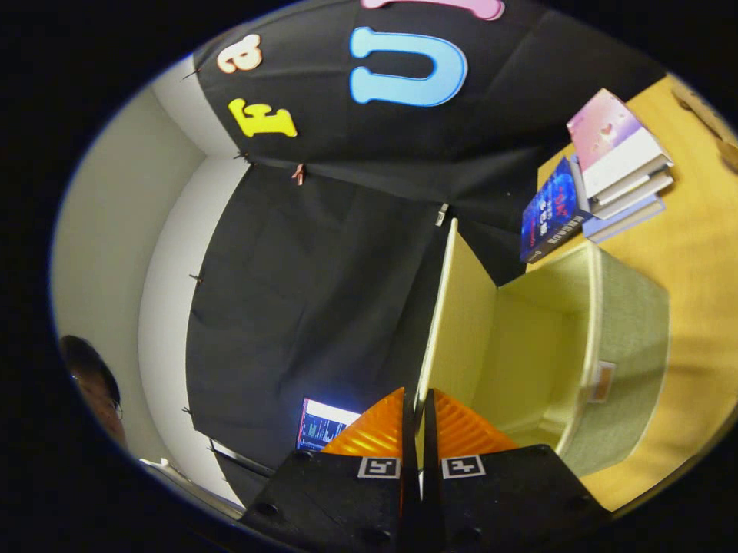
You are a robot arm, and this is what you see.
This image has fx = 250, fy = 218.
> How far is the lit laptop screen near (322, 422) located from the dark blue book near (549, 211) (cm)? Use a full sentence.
distance from the lit laptop screen near (322, 422) to the dark blue book near (549, 211) is roughly 113.6 centimetres
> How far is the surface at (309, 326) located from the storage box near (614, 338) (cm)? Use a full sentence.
distance from the surface at (309, 326) to the storage box near (614, 338) is roughly 104.1 centimetres
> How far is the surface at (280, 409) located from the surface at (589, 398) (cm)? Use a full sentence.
distance from the surface at (280, 409) to the surface at (589, 398) is roughly 124.0 centimetres
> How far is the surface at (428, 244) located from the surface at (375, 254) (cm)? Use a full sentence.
distance from the surface at (428, 244) to the surface at (375, 254) is roughly 22.9 centimetres
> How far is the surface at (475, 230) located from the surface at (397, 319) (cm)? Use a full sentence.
distance from the surface at (475, 230) to the surface at (397, 319) is roughly 54.7 centimetres
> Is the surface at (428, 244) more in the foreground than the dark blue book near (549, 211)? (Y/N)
N
